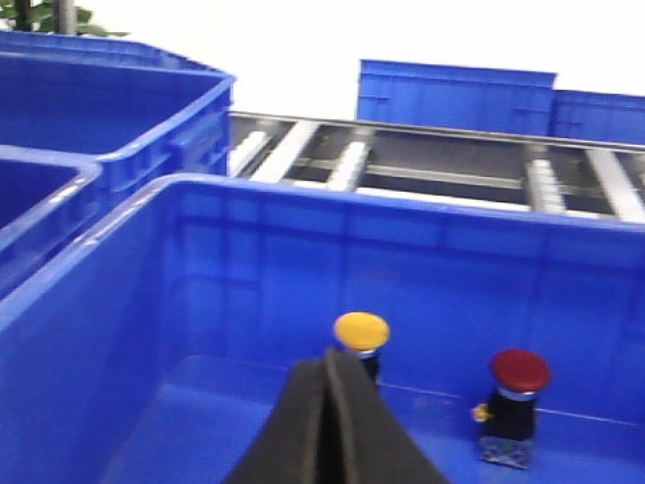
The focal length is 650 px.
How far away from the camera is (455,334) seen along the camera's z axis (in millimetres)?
473

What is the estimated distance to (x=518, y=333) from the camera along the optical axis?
0.462 meters

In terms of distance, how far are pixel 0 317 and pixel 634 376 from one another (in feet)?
1.304

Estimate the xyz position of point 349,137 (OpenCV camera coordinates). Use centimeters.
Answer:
(4.4, -17.0, 106.4)

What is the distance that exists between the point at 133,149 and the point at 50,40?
1149 mm

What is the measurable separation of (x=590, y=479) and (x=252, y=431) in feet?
0.736

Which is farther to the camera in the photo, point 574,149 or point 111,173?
point 574,149

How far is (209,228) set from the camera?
47.6 cm

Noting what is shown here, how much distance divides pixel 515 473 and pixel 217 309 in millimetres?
239

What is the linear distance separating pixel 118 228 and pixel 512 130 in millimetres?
972

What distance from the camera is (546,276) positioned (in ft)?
1.441

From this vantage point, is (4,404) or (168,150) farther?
(168,150)

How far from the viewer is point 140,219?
0.421 metres

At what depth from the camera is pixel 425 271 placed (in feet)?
1.495

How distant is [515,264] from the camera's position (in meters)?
0.440

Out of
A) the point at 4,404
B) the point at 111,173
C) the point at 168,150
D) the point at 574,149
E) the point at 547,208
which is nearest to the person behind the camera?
the point at 4,404

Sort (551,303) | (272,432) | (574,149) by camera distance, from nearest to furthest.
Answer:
1. (272,432)
2. (551,303)
3. (574,149)

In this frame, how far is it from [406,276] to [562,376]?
132 millimetres

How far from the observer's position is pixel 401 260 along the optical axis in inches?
17.93

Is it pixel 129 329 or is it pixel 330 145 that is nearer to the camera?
pixel 129 329

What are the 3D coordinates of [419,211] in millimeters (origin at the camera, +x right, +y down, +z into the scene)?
(64, -21, 437)

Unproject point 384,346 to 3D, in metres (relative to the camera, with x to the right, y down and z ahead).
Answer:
(0.046, 0.078, 0.489)

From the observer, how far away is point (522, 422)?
420 millimetres
